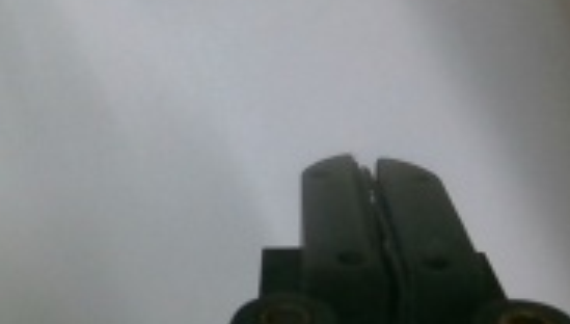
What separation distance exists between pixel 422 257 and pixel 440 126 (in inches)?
7.25

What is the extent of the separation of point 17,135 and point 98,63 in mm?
44

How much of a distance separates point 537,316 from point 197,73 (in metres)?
0.221

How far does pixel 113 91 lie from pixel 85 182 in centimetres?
3.8

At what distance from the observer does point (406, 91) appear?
0.866ft

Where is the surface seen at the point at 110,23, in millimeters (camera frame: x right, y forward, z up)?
(-72, 284, 57)

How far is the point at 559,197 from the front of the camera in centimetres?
25.0

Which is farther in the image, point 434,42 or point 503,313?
point 434,42

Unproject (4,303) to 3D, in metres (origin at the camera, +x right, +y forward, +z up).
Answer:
(-0.111, 0.270, -0.056)

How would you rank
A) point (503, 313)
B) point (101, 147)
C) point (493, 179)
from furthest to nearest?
1. point (101, 147)
2. point (493, 179)
3. point (503, 313)

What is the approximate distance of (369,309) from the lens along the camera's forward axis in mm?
80

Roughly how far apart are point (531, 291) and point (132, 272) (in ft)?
0.498

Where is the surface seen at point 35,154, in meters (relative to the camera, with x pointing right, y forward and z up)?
(-0.101, 0.279, 0.003)

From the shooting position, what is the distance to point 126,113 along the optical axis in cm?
27.7

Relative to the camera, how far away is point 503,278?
0.248 metres

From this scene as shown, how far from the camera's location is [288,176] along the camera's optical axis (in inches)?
10.42

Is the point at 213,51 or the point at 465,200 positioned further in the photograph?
the point at 213,51

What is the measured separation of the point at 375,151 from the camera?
0.262 m

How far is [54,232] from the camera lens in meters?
0.273

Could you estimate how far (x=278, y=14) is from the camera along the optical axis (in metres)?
0.276

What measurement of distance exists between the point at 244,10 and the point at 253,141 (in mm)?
55

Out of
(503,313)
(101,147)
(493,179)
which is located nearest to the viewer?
(503,313)

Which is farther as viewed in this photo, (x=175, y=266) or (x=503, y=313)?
(x=175, y=266)
